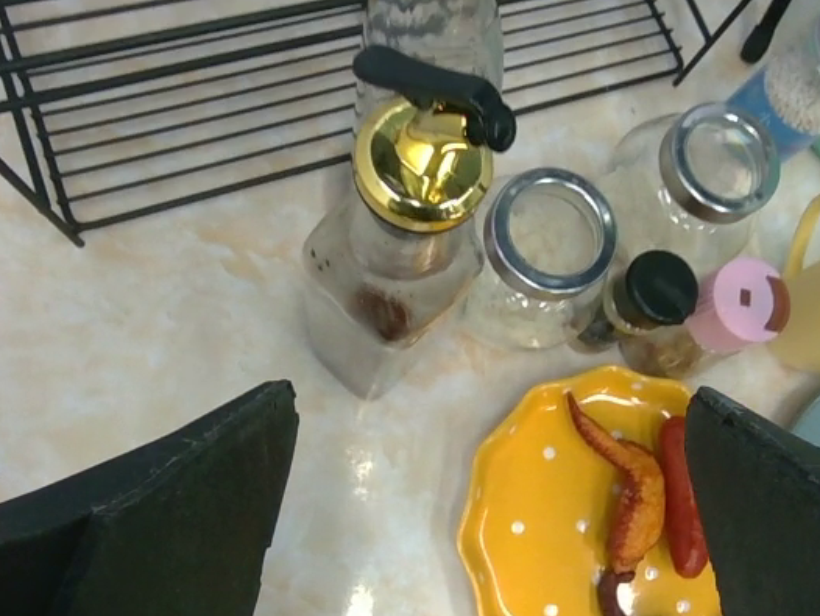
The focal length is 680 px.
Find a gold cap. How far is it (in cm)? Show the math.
Location: (424, 172)
Opposite edges: (354, 156), (490, 179)
Apparent size = √((490 - 354)² + (179 - 156)²) = 138 px
True size ≈ 3.4 cm
Distance from the camera = focal length × true size / apparent size = 680 × 3.4 / 138 = 16.8 cm
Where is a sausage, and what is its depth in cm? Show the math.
Location: (685, 535)
Opposite edges: (664, 421), (693, 578)
Apparent size = √((693 - 664)² + (578 - 421)²) = 160 px
True size ≈ 9.2 cm
Distance from the camera = focal length × true size / apparent size = 680 × 9.2 / 160 = 39.1 cm
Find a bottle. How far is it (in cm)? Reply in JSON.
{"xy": [392, 258], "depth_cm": 20.1}
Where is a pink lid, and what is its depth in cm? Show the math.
Location: (741, 315)
Opposite edges: (689, 331), (783, 284)
Apparent size = √((783 - 689)² + (331 - 284)²) = 105 px
True size ≈ 5.5 cm
Distance from the camera = focal length × true size / apparent size = 680 × 5.5 / 105 = 35.6 cm
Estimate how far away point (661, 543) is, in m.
0.416
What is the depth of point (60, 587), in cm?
6.9
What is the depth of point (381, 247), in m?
0.198
